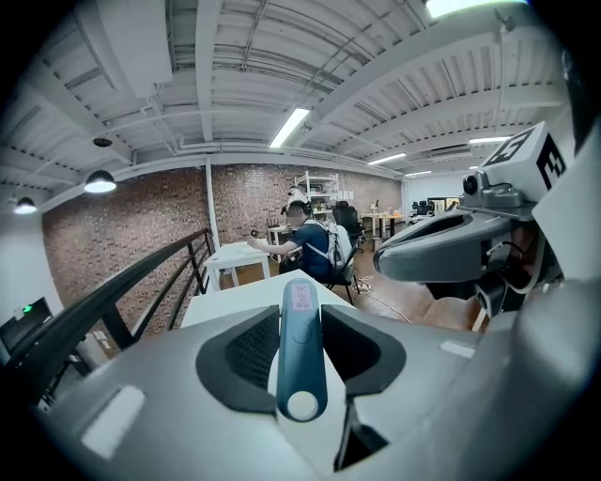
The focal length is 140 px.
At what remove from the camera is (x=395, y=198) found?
19.055 feet

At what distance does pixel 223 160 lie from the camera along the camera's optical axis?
260.8 cm

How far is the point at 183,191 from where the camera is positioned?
2313 mm

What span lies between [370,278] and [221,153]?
3743 millimetres

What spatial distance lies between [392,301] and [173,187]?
412.5 centimetres

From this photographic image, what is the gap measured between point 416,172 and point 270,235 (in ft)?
19.10

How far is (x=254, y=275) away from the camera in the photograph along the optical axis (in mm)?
2596

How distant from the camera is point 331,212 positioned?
3.61m

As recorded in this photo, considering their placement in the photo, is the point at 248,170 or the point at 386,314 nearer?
the point at 386,314

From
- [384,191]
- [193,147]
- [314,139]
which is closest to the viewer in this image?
[193,147]

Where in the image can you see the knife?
(302, 349)

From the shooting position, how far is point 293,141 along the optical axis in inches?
112.96

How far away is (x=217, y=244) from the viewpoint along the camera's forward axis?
2.71 meters

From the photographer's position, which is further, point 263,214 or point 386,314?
point 263,214

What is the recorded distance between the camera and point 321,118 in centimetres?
194.6

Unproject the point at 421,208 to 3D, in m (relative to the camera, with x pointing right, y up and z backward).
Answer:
(4.116, 1.102, -3.991)

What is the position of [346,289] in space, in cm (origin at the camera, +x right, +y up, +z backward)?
(42.1, -46.6, -125.0)

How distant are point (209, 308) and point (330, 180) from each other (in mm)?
3656
